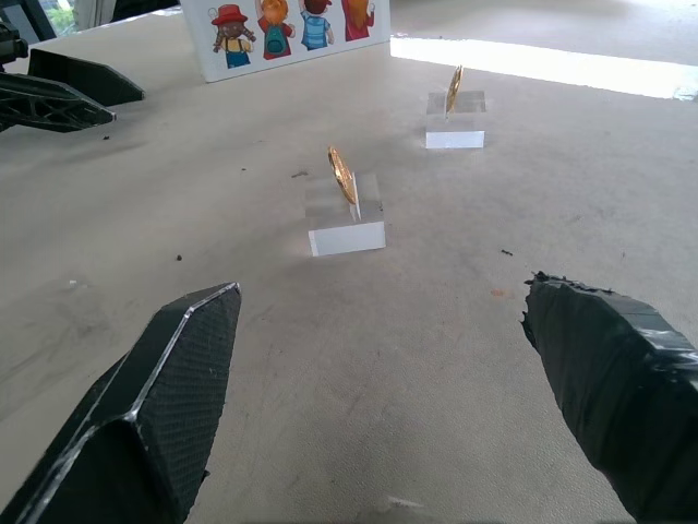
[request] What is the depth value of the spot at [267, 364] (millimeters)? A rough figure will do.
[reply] 141
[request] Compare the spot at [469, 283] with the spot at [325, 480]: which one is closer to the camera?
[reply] spot at [325, 480]
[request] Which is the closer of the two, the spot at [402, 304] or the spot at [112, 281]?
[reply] spot at [402, 304]
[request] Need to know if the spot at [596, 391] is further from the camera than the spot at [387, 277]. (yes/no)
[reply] No
